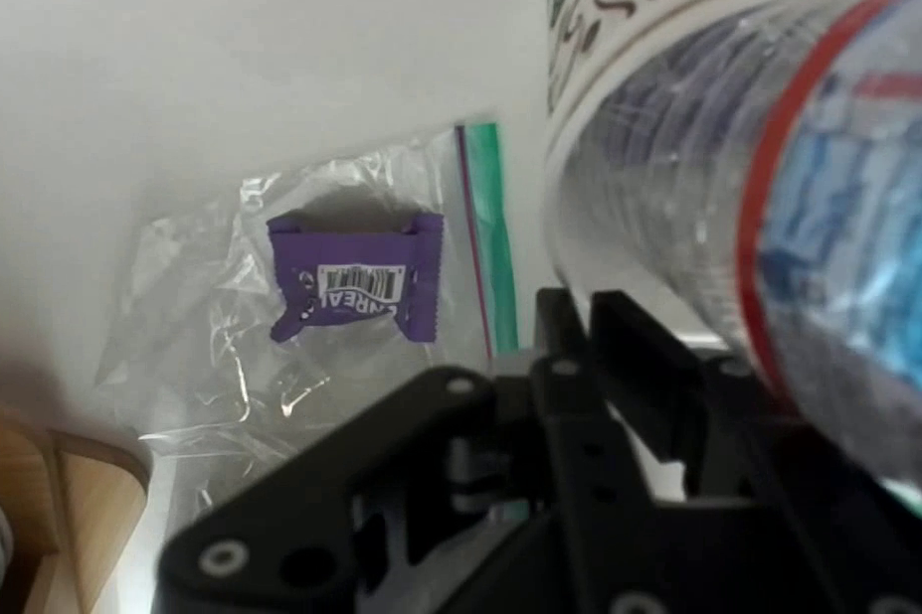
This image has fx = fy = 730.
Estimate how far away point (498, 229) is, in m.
0.275
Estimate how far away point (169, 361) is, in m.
0.274
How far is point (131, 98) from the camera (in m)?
0.231
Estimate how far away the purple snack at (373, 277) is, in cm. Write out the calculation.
Physical size ≈ 5.8 cm
Opposite edges: (276, 277), (438, 277)
Apparent size = 438 - 276 = 162 px
Distance = focal length * physical size / apparent size = 730 * 5.8 / 162 = 26.1 cm
